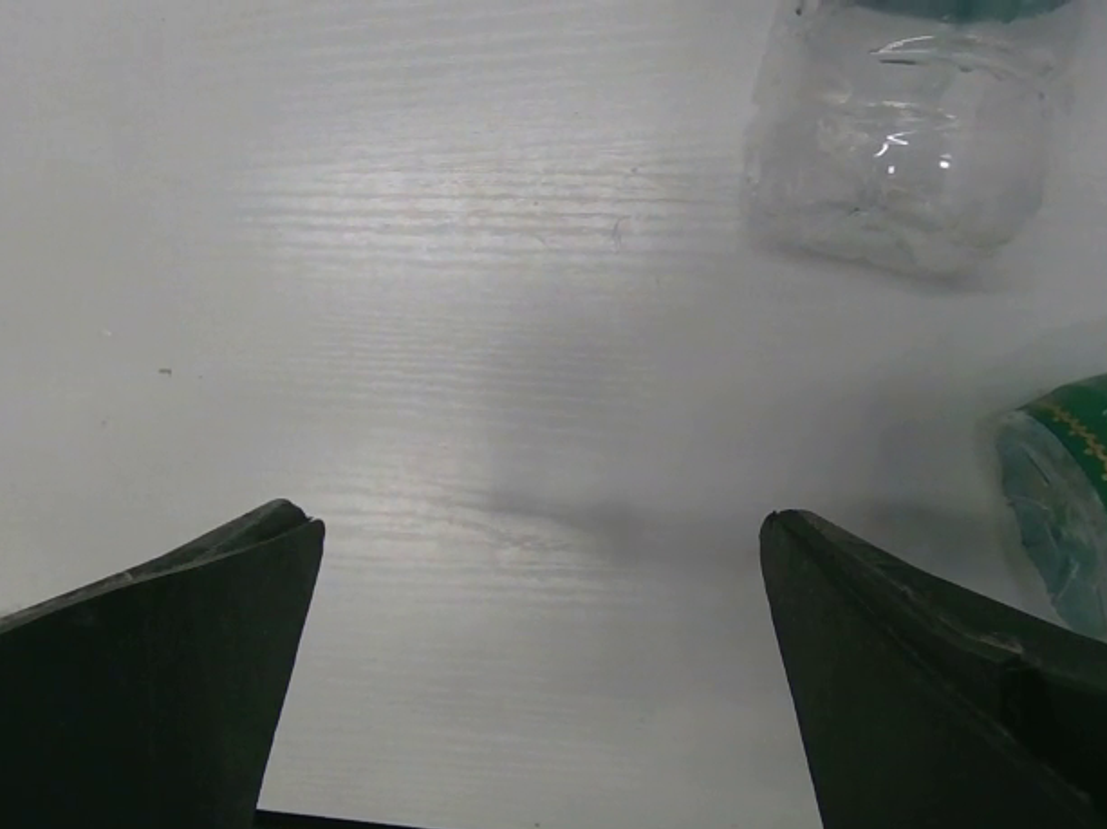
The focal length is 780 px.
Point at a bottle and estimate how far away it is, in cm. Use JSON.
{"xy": [898, 134], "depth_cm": 19.9}
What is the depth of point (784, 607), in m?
0.14
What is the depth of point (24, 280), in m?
0.24
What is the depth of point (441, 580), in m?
0.23
